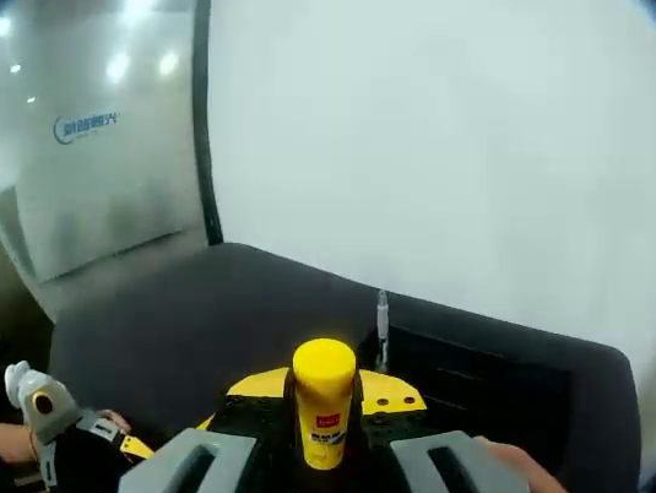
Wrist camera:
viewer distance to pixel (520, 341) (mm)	312
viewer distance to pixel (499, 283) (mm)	364
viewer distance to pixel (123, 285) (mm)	596
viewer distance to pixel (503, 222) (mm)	336
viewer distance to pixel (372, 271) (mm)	536
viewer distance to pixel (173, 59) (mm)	625
